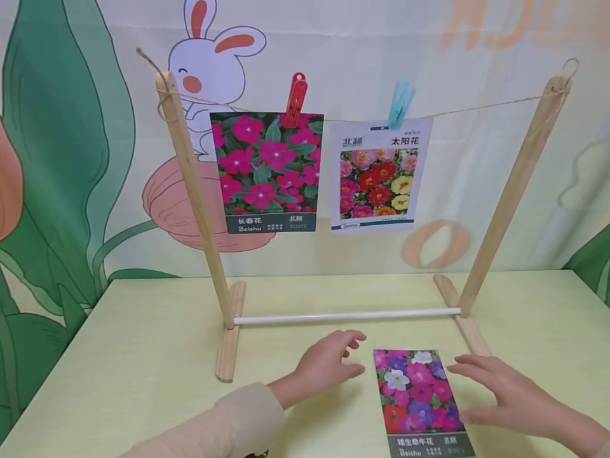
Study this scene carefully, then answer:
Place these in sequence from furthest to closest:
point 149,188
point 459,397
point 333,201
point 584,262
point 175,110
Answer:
point 584,262, point 149,188, point 459,397, point 333,201, point 175,110

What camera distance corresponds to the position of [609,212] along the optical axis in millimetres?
602

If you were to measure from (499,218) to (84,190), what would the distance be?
2.124ft

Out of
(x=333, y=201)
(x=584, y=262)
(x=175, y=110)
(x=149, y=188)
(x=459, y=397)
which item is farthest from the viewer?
(x=584, y=262)

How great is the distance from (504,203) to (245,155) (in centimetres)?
36.0

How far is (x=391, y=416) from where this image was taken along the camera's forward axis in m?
0.482

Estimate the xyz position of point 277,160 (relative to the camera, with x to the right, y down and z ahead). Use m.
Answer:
(-0.030, -0.084, 0.380)

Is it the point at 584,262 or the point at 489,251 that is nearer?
the point at 489,251

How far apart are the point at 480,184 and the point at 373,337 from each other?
0.359 metres

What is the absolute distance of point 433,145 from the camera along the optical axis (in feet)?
1.793

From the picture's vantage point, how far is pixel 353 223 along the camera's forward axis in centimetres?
44.9

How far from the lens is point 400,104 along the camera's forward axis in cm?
34.0

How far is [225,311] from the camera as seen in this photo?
0.563 meters

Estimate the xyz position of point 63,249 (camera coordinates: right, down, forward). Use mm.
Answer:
(-408, 39, 617)

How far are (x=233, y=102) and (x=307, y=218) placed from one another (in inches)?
8.41

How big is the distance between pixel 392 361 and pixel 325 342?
159 millimetres

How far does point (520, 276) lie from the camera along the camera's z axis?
71.5cm

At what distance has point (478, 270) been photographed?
1.769ft

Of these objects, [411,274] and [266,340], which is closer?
[266,340]

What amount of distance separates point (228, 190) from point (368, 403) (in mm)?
395

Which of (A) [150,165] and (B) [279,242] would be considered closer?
(A) [150,165]

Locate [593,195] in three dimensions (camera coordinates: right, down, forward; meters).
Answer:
(0.548, -0.070, 0.604)

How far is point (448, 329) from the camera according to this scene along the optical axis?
595 millimetres
